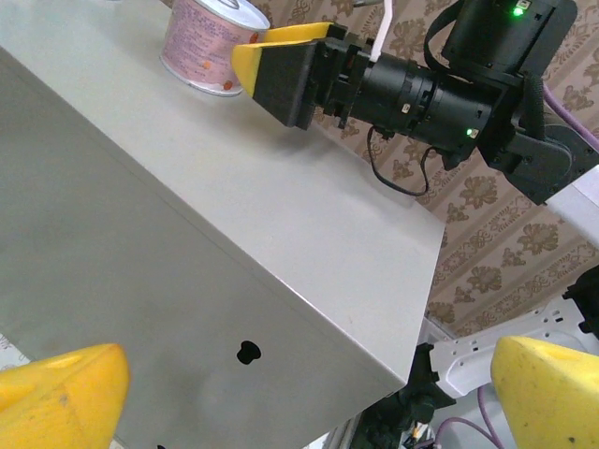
[request] Fingertips: closer than 500 mm to the can? Write 1 for yes and 0 for no.
[reply] 1
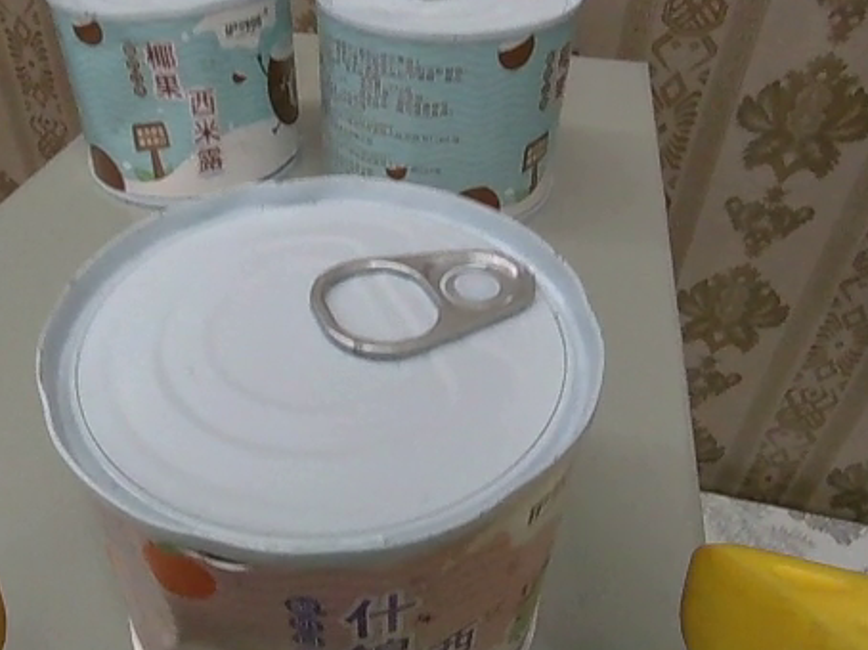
[request] Fingertips: closer than 200 mm to the light-blue can located at 446,41? Write 1 for yes and 0 for no.
[reply] 1
